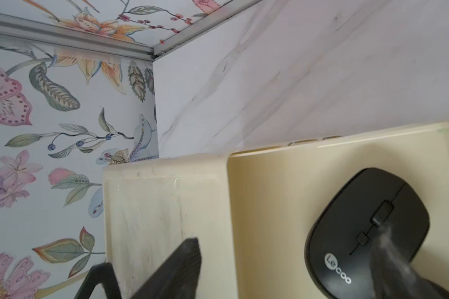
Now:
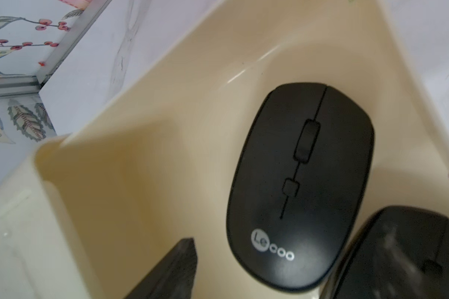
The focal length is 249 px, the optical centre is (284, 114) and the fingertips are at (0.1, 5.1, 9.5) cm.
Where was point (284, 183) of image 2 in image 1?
[358, 234]
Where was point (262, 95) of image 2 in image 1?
[355, 168]
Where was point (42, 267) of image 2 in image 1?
[196, 220]
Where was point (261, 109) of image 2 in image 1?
[354, 178]
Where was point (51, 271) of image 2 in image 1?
[201, 225]
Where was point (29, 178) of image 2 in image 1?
[220, 171]
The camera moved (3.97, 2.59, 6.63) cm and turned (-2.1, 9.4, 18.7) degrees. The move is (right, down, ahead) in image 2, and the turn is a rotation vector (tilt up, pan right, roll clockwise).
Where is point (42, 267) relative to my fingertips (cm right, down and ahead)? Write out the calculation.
Same point in image 1: (196, 220)
Lens distortion: small
Without the rotation = (196, 220) rotated by (2.1, -9.4, -18.7) degrees = (190, 246)
Disparity in x = 190 − 42 = 148 px
Pixels from centre = 190 − 284 = -94 px
Depth = (focal length × move right − pixels from centre × move ahead) / disparity = (249 × 3.97 − (-94) × 6.63) / 148 = (988.53 − (-623.22)) / 148 = 1611.75 / 148 = 10.9 cm
Right of the camera ≈ -10.6 cm
Down from the camera ≈ 6.3 cm
From the fingertips = (right, down, depth) − fingertips = (-10.6, 6.3, 10.9) − (0.1, 5.1, 9.5) = (-10.7, 1.2, 1.4) cm
If I closed now, would that point be between the fingertips? no
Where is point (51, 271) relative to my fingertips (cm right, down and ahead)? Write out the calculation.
Same point in image 1: (201, 225)
Lens distortion: small
Without the rotation = (201, 225) rotated by (2.1, -9.4, -18.7) degrees = (197, 249)
Disparity in x = 197 − 51 = 146 px
Pixels from centre = 197 − 284 = -87 px
Depth = (focal length × move right − pixels from centre × move ahead) / disparity = (249 × 3.97 − (-87) × 6.63) / 146 = (988.53 − (-576.81)) / 146 = 1565.34 / 146 = 10.7 cm
Right of the camera ≈ -10.0 cm
Down from the camera ≈ 6.3 cm
From the fingertips = (right, down, depth) − fingertips = (-10.0, 6.3, 10.7) − (0.1, 5.1, 9.5) = (-10.1, 1.2, 1.2) cm
If I closed now, would that point be between the fingertips? no
